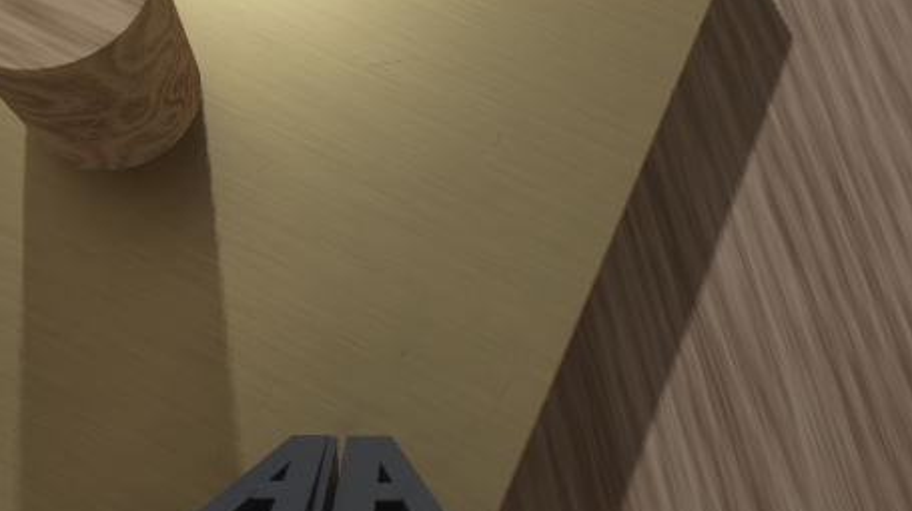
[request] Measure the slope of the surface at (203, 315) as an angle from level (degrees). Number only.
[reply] 0
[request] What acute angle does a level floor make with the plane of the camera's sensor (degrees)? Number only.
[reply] 16
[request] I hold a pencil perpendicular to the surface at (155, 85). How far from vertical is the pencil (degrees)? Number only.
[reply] 90
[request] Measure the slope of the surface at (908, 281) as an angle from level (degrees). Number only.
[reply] 0
